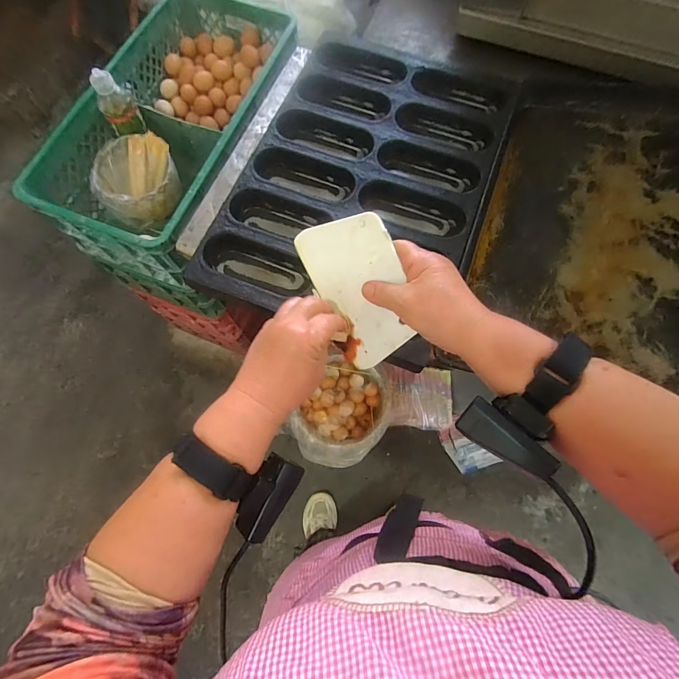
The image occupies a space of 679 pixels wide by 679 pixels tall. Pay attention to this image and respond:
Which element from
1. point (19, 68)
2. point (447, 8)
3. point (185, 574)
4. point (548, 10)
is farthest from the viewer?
point (19, 68)

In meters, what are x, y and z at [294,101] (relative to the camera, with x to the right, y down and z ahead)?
(-0.083, -0.441, 0.678)

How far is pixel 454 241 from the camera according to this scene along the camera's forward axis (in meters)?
0.586

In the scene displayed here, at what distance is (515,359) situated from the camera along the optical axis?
26.9 cm

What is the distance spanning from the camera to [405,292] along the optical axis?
306mm

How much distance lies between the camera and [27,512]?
1.185m

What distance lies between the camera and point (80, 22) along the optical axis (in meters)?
1.415

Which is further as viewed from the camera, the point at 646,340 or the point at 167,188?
the point at 167,188

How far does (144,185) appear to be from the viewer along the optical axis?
0.830 m

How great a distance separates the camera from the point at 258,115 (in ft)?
2.438

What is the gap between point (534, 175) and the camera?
2.161 ft

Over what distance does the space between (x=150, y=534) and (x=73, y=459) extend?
1295mm

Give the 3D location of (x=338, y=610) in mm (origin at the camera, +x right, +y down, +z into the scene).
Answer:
(-1, 166, 224)

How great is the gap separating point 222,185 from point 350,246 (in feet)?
1.504

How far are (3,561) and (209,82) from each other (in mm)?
1548

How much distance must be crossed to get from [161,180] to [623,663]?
0.972 meters

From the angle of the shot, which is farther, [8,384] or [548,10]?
[8,384]

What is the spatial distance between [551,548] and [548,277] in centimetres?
101.6

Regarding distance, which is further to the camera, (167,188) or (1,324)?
(1,324)

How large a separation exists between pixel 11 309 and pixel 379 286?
5.527 feet

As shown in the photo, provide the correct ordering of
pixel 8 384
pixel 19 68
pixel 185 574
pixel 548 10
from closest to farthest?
pixel 185 574 < pixel 548 10 < pixel 8 384 < pixel 19 68

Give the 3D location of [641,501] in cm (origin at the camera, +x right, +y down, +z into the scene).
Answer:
(19.4, 10.4, 23.5)

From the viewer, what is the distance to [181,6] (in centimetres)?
87.5
